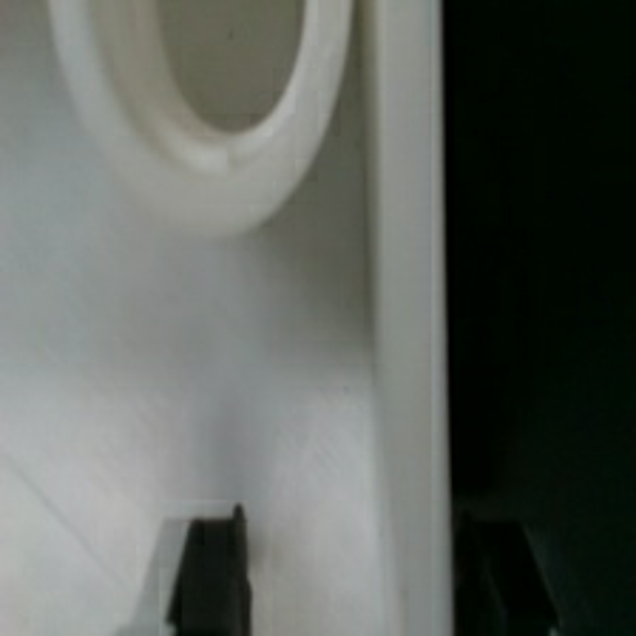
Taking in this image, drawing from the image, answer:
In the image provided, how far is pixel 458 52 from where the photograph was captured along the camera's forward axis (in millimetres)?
78

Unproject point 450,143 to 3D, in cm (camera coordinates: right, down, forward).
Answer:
(2.3, -1.7, 8.1)

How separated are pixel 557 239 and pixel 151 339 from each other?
76mm

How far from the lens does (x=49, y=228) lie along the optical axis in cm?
8.0

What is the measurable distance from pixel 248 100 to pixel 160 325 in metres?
0.028

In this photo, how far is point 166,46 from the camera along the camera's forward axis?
7.6 centimetres

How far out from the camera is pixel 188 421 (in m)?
0.085

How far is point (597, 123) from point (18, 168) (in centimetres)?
10.3

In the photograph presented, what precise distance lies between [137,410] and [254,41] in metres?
0.044

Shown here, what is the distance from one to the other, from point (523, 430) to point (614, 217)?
28mm

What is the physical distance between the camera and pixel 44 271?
0.265 ft

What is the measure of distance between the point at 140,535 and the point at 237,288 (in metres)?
0.035

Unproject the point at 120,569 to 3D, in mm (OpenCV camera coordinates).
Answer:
(-40, 29, 90)

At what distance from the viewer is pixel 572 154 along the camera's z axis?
0.082m

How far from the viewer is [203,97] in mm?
77

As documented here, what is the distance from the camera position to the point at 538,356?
0.088 metres

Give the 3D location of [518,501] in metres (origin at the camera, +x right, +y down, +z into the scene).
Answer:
(0.040, 0.022, 0.093)

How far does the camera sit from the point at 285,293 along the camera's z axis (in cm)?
8.2
